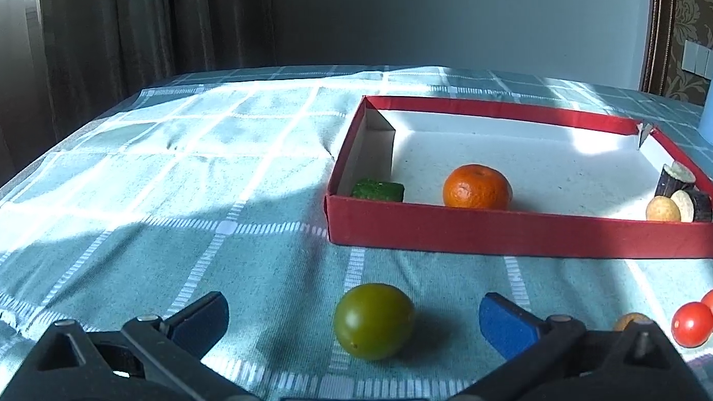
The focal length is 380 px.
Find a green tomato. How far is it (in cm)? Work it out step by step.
Location: (375, 316)
Opposite edges: (333, 322), (413, 322)
Apparent size = 413 - 333 = 80 px
Real size ~ 3.2 cm
Depth = focal length * real size / apparent size = 380 * 3.2 / 80 = 15.2 cm
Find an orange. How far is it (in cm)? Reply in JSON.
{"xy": [472, 186], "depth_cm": 22.1}
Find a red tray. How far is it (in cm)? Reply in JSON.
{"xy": [580, 174], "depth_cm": 29.5}
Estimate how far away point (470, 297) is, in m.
0.19
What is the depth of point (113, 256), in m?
0.21
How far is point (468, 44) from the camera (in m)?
1.07
